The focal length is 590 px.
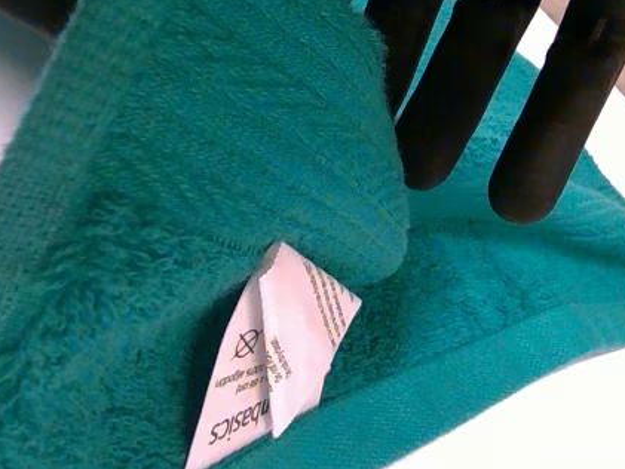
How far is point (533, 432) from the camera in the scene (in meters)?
0.186

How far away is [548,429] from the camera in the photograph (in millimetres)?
191

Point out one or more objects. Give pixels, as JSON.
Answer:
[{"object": "white care label", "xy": [269, 356]}]

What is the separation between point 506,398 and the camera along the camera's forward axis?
0.185 m

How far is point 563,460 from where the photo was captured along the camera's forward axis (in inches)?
7.28

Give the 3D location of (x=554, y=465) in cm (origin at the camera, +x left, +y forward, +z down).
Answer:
(-7.6, 18.2, 7.2)

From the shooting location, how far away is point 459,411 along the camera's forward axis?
167 millimetres

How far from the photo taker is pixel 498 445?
0.571ft

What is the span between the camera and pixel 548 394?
0.200 metres

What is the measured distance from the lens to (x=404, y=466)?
0.500 ft

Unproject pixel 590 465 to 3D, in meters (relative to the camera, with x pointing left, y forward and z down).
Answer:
(-0.091, 0.190, 0.076)
